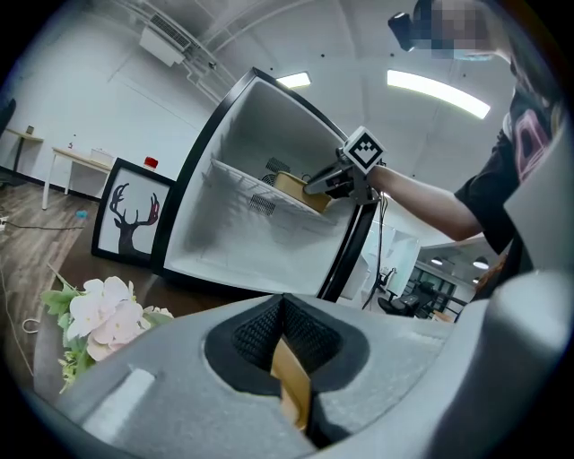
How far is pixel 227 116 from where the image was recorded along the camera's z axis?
194 millimetres

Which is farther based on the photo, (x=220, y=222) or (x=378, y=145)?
(x=220, y=222)

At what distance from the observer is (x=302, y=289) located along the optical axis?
361mm

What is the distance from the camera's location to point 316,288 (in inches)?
14.52

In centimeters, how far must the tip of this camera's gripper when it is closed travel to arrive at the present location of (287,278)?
30.5

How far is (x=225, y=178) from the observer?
0.359 meters

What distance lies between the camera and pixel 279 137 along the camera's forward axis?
366mm

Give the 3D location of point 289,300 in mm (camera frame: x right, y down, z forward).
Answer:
(4, 55, 94)

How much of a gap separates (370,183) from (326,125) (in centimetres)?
17.7

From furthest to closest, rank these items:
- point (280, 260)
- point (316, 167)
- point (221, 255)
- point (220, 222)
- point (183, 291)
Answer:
point (280, 260) → point (316, 167) → point (220, 222) → point (221, 255) → point (183, 291)

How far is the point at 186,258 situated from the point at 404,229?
17.905 ft

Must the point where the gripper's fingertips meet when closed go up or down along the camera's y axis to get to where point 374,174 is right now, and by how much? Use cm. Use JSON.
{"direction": "up", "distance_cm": 16.5}

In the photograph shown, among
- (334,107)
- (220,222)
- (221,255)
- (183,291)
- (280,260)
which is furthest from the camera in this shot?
(334,107)

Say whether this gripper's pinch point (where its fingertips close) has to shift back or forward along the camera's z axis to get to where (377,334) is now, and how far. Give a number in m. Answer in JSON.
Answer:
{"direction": "back", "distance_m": 0.065}

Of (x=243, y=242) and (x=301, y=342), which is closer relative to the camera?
(x=301, y=342)

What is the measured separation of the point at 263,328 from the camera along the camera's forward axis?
0.073 m

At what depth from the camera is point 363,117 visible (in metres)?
2.228

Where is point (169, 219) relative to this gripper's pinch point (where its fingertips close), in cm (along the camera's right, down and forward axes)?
(-20.1, -6.8, 7.7)

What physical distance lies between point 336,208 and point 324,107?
11.255 feet

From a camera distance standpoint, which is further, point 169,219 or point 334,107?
point 334,107

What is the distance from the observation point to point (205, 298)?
240 mm

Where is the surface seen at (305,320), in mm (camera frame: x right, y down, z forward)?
(13, 57, 73)

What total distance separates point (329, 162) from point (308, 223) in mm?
227

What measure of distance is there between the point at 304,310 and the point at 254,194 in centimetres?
42.2

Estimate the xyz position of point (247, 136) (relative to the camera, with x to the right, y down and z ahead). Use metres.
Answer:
(-0.122, -0.299, 0.387)

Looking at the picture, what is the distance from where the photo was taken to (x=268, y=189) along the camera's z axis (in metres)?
0.292

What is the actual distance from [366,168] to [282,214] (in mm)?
328
